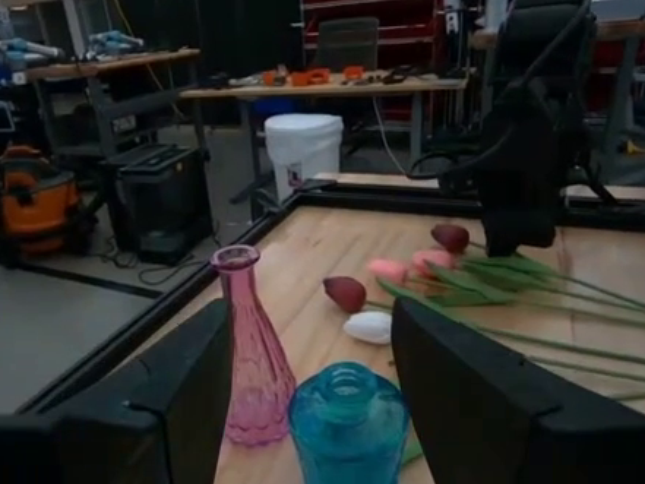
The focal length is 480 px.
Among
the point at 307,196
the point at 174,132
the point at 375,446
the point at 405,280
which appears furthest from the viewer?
the point at 174,132

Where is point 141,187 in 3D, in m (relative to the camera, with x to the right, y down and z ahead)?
(-0.933, -0.278, 2.354)

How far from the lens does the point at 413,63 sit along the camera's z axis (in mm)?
3335

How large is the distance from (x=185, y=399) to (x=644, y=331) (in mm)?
498

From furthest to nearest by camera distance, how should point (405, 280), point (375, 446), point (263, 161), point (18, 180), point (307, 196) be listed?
point (263, 161) > point (18, 180) > point (307, 196) > point (405, 280) > point (375, 446)

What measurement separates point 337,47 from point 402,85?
829mm

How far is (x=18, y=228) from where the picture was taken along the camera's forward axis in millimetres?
2405

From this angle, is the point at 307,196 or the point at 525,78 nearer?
the point at 525,78

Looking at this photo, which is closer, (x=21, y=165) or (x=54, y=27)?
(x=21, y=165)

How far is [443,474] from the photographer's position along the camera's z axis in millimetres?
85

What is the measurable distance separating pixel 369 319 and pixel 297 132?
219.9 cm

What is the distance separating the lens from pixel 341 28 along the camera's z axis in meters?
3.15

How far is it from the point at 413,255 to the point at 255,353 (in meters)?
0.28

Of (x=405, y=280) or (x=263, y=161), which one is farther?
(x=263, y=161)

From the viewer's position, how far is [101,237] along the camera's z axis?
279.3 centimetres

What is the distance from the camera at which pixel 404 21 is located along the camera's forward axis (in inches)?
133.30

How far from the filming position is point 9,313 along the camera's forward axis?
204.7cm

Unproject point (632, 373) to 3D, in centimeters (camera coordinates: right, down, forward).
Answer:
(24.7, 10.5, 40.2)

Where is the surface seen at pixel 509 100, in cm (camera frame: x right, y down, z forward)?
(16.0, -12.2, 42.3)

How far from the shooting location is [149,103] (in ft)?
10.98

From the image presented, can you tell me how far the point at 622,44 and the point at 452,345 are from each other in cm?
280.5

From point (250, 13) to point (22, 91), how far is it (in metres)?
1.80

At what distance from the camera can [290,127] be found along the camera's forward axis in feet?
8.45
